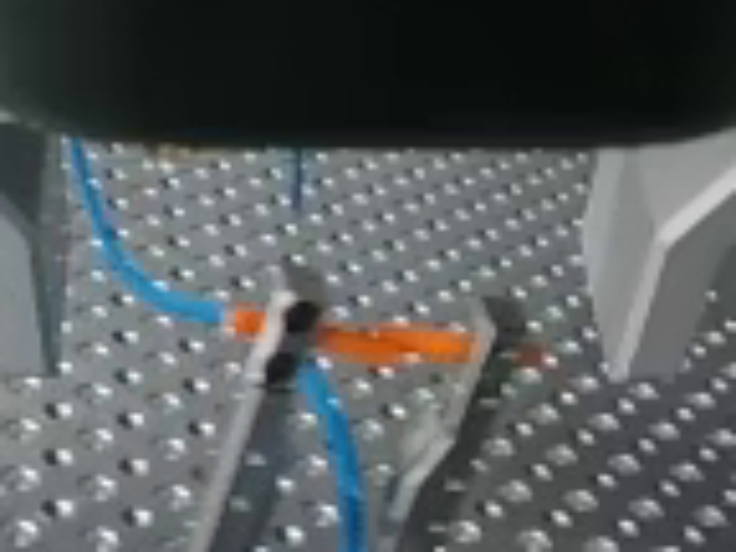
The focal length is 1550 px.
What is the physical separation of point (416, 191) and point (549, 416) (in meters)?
0.131

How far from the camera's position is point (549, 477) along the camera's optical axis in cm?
45.4

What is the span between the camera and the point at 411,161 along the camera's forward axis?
60.8cm

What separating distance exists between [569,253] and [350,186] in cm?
8.4

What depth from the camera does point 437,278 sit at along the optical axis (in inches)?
21.06

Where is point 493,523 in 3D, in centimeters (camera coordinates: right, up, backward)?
(3.4, -6.7, -42.8)

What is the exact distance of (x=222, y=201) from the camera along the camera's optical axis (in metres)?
0.539

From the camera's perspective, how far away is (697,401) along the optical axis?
519mm

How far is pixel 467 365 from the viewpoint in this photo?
18.4 centimetres

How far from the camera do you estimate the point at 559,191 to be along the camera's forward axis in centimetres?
62.3

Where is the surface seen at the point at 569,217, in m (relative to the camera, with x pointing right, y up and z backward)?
(0.077, 0.023, -0.607)

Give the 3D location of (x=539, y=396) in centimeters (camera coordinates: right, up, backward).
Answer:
(5.3, -3.7, -48.9)

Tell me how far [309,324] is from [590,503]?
291 mm

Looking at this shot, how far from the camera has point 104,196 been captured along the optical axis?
1.701ft

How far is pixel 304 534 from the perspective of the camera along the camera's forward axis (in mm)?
400
